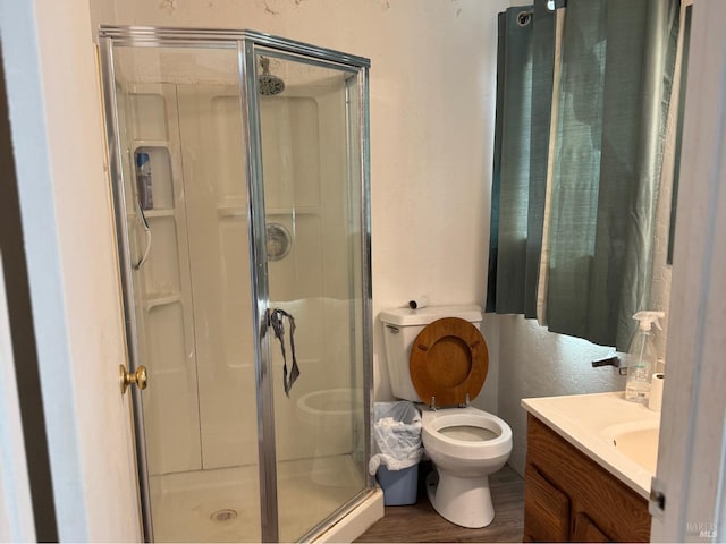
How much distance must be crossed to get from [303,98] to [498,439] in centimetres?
167

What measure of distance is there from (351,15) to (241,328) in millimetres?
1558

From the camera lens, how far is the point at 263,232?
190 centimetres

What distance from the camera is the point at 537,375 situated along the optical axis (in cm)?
251

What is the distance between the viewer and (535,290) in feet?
7.59

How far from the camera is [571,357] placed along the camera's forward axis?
226 cm

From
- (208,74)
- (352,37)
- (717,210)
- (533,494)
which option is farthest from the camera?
(352,37)

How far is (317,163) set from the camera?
228cm

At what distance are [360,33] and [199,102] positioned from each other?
845 mm

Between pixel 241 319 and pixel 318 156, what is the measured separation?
81 cm

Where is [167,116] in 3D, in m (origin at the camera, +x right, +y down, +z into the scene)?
(-0.83, -0.66, 2.18)

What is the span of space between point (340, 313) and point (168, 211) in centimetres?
88

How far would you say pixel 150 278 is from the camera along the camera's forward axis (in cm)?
219

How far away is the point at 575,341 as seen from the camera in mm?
2221

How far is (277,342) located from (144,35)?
47.6 inches

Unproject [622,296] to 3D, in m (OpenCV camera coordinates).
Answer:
(0.91, 0.09, 1.80)

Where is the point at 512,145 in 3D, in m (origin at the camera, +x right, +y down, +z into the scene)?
(0.71, -0.60, 2.43)

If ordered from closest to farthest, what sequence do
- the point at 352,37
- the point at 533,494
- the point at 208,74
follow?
the point at 533,494
the point at 208,74
the point at 352,37

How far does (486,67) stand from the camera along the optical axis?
8.53 ft

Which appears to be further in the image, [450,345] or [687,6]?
[450,345]

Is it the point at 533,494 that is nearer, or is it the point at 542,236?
the point at 533,494

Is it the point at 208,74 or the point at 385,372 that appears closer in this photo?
the point at 208,74

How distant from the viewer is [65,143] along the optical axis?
25.0 inches
